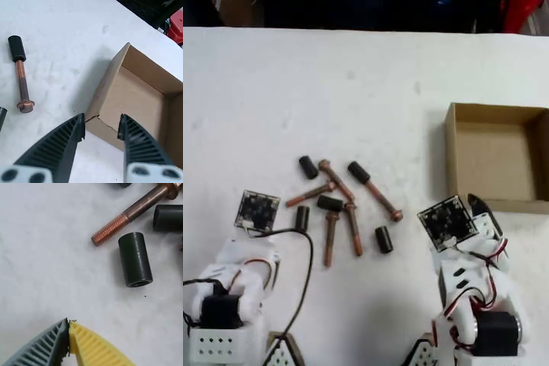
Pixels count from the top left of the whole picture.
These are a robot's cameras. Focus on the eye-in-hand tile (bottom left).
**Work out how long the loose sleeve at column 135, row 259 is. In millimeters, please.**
About 37 millimeters.

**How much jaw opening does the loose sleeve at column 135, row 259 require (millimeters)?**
About 18 millimeters.

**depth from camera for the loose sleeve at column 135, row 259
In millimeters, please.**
About 140 millimeters.

